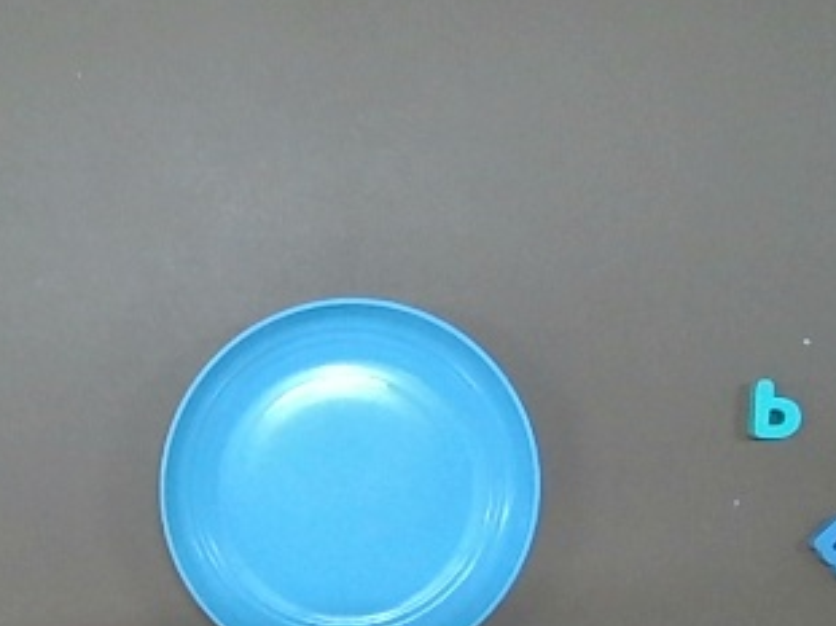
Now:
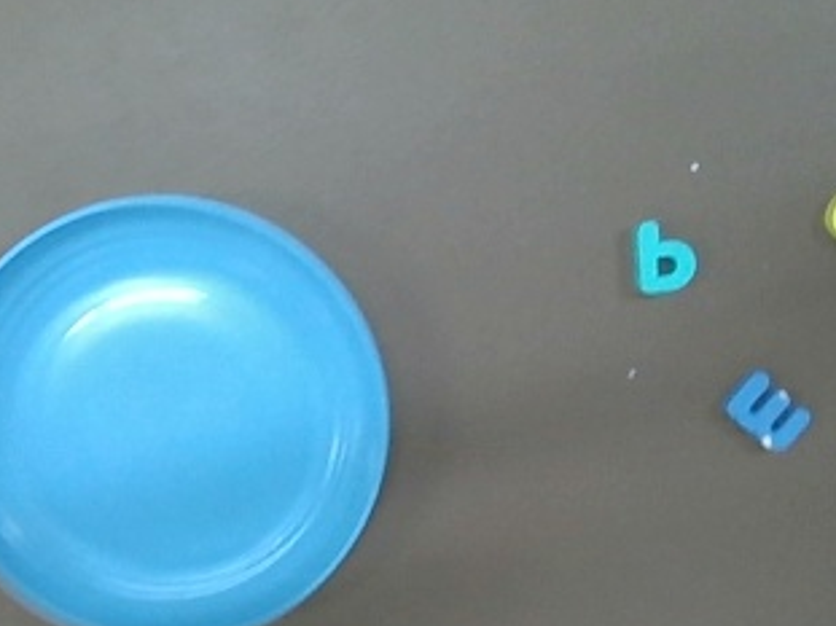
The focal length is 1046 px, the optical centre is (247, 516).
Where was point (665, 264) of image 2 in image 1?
[775, 416]
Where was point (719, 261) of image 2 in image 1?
[819, 420]
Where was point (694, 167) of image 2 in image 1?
[807, 341]
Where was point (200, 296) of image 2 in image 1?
[394, 386]
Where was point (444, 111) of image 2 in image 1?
[612, 269]
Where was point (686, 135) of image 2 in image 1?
[803, 316]
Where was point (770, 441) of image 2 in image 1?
out of view
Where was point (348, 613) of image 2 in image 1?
out of view
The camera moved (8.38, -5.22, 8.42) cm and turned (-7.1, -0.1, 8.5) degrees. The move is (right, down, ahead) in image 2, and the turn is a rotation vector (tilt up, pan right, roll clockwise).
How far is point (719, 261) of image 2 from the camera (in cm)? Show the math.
Same point in image 1: (819, 420)
Lens distortion: small
Corrected for the turn = (819, 420) rotated by (7.1, 0.1, -8.5) degrees = (805, 201)
Disparity in x = 805 − 719 = 86 px
Pixels from centre = 805 − 247 = 558 px
Depth = (focal length × move right − pixels from centre × move ahead) ÷ disparity = (1046 × 8.38 − 558 × 8.42) ÷ 86 = (8765.48 − 4698.36) ÷ 86 = 4067.12 ÷ 86 = 47.3 cm
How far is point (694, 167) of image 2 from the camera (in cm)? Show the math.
Same point in image 1: (807, 341)
Lens distortion: small
Corrected for the turn = (807, 341) rotated by (7.1, 0.1, -8.5) degrees = (786, 119)
Disparity in x = 786 − 694 = 92 px
Pixels from centre = 786 − 247 = 539 px
Depth = (focal length × move right − pixels from centre × move ahead) ÷ disparity = (1046 × 8.38 − 539 × 8.42) ÷ 92 = (8765.48 − 4538.38) ÷ 92 = 4227.1 ÷ 92 = 45.9 cm
